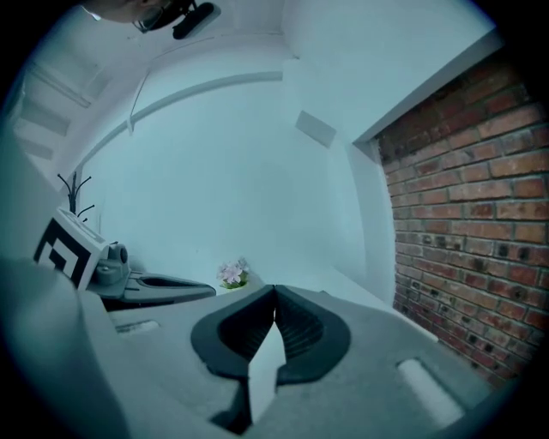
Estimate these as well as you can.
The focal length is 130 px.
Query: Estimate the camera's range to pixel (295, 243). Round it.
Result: Maybe 69 centimetres.
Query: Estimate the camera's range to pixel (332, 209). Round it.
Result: Maybe 71 centimetres.
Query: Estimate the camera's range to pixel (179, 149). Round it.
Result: Maybe 66 centimetres.
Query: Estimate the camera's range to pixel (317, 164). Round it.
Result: Maybe 71 centimetres.
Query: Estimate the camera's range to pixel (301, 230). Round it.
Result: Maybe 69 centimetres.
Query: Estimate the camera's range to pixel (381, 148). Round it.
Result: Maybe 52 centimetres.
